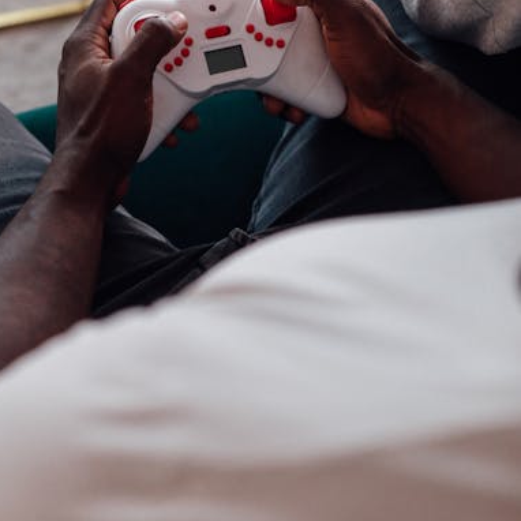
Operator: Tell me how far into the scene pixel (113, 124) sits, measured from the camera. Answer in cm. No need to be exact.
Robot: 120
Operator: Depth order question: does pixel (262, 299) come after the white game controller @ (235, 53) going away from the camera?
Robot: no
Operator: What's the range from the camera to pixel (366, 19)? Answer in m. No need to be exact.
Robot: 1.23
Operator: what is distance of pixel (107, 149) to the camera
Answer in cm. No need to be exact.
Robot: 120
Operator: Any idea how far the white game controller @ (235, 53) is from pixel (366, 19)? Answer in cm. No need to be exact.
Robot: 9
